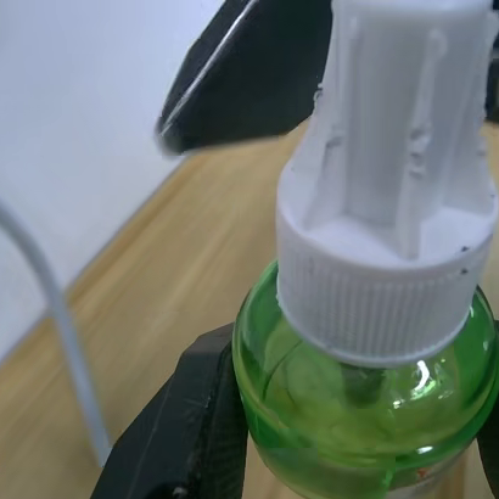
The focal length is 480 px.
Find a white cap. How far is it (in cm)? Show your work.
Location: (388, 201)
Opposite edges: (280, 182), (492, 184)
Size in pixels = √((492 − 280)² + (184 − 182)²) = 212 px
Physical size ≈ 2.5 cm
Depth = focal length × physical size / size in pixels = 480 × 2.5 / 212 = 5.7 cm
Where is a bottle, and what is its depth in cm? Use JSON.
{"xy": [368, 353], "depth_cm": 6.0}
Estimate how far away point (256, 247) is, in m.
0.300
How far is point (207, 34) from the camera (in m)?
0.071
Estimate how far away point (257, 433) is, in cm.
7.4
